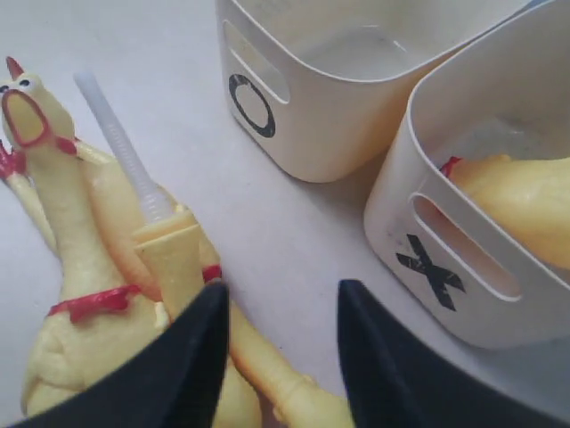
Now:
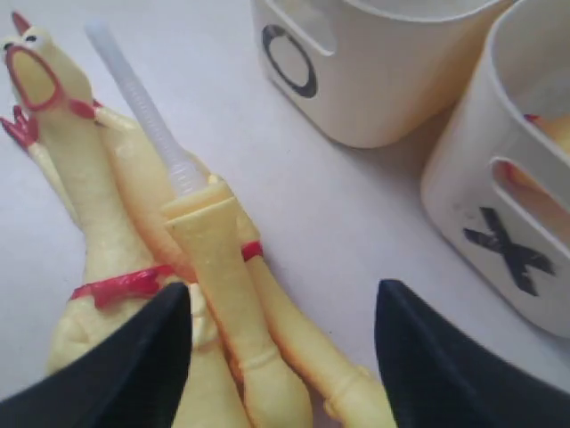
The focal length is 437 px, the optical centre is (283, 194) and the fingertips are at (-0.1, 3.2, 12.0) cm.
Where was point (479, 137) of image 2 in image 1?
[402, 176]
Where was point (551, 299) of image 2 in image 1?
[466, 313]
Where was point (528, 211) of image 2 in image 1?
[441, 238]
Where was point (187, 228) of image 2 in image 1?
[155, 251]
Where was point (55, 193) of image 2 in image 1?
[31, 219]
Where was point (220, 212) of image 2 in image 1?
[185, 237]
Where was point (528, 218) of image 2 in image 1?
[441, 243]
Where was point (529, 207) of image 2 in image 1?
[441, 234]
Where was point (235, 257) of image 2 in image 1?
[196, 277]
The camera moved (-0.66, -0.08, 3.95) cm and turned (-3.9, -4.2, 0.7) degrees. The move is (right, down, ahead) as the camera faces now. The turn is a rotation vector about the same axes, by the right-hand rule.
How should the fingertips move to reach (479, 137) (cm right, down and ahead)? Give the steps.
Same point in image 1: (402, 176)
Lens distortion: small
Corrected for the turn = (402, 176) rotated by (3.9, 4.2, -0.7) degrees = (438, 144)
Disparity in x = 438 - 479 = -41 px
Pixels from centre = 438 - 283 = 155 px
Depth = (focal length × move right - pixels from centre × move ahead) / disparity = (437 × (-0.66) - 155 × 3.95) / (-41) = (-288.42 - 612.25) / (-41) = -900.67 / (-41) = 22.0 cm
Right of the camera = (x - centre x) × depth / focal length = (479 - 283) × 22.0 / 437 = 9.9 cm
Down from the camera = (y - centre y) × depth / focal length = (137 - 194) × 22.0 / 437 = -2.9 cm
Offset = (right, down, depth) - fingertips = (9.9, -2.9, 22.0) - (-0.1, 3.2, 12.0) = (10.0, -6.1, 10.0) cm
Is that point where the fingertips would close? no
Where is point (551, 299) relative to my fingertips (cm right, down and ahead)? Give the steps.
Same point in image 1: (466, 313)
Lens distortion: small
Corrected for the turn = (466, 313) rotated by (3.9, 4.2, -0.7) degrees = (503, 283)
Disparity in x = 503 - 551 = -48 px
Pixels from centre = 503 - 283 = 220 px
Depth = (focal length × move right - pixels from centre × move ahead) / disparity = (437 × (-0.66) - 220 × 3.95) / (-48) = (-288.42 - 869) / (-48) = -1157.42 / (-48) = 24.1 cm
Right of the camera ≈ 14.6 cm
Down from the camera ≈ 5.7 cm
Offset = (right, down, depth) - fingertips = (14.6, 5.7, 24.1) - (-0.1, 3.2, 12.0) = (14.7, 2.5, 12.1) cm
Is that point where the fingertips would close? no
